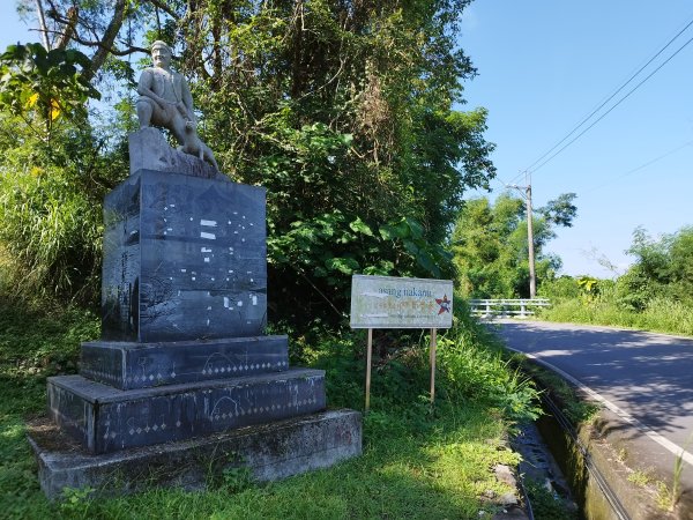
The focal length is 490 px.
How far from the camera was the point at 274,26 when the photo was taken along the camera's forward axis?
22.2 ft

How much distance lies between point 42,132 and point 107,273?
4.57 meters

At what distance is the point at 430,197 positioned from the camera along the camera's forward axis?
34.9ft

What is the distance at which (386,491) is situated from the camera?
10.5ft

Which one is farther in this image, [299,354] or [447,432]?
[299,354]

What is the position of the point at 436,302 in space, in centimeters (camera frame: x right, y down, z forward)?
(98, 46, 534)

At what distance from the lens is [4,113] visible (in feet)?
25.4

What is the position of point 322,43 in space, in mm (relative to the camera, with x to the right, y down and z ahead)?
(-369, -3377, 7633)

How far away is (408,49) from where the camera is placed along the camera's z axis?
7.18 meters

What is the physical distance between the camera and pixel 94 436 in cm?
288

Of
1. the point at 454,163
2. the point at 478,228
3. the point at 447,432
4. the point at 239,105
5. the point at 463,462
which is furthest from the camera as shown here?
the point at 478,228

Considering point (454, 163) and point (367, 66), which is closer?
point (367, 66)

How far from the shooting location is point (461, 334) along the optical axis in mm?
7129

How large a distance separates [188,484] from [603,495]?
342 cm

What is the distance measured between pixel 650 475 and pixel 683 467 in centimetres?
42

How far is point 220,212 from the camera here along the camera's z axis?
4023 millimetres

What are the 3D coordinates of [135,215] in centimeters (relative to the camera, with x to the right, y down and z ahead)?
(-158, -33, 367)

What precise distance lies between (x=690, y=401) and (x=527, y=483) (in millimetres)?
3106

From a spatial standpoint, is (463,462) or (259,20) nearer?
(463,462)

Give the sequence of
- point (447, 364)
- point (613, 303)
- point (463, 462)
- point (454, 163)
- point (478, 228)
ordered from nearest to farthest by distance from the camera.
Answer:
point (463, 462) → point (447, 364) → point (454, 163) → point (613, 303) → point (478, 228)

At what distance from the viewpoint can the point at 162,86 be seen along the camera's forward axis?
4.18 m

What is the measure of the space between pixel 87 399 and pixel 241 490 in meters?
1.12

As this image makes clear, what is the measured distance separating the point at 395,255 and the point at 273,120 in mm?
2602
